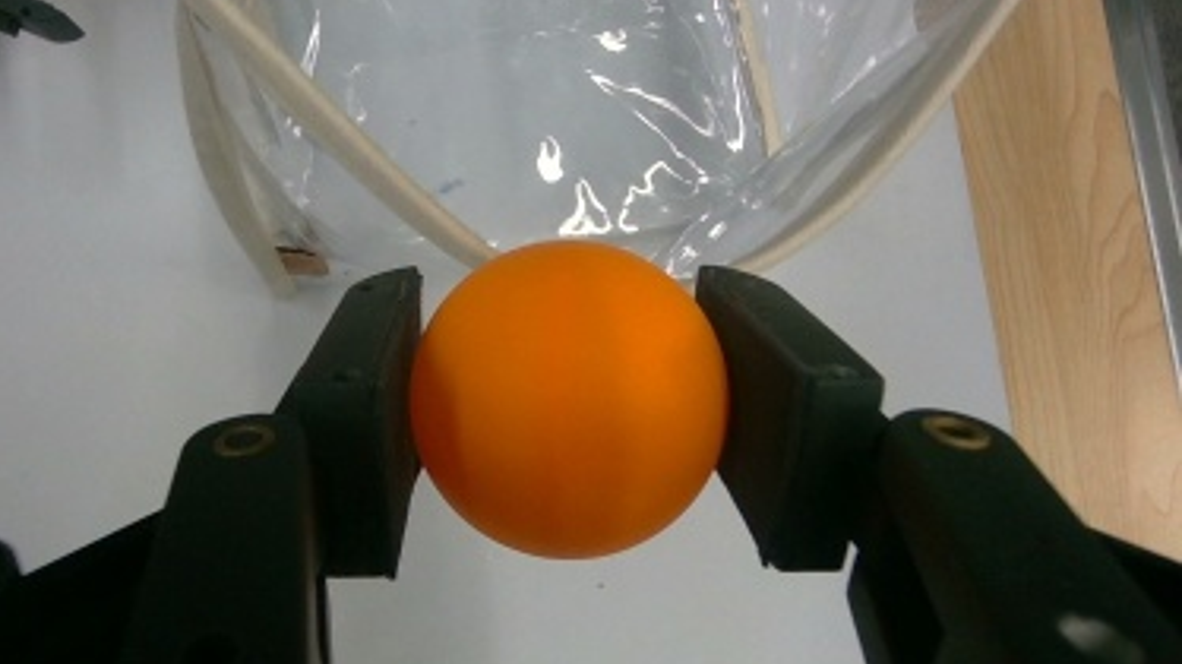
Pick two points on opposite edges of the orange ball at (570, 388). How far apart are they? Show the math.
Actual size ≈ 4.3 cm
Edge pixels: (570, 241), (570, 558)
Apparent size = 558 − 241 = 317 px
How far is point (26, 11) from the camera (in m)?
0.253
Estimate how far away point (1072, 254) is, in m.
0.345
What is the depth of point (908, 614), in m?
0.067
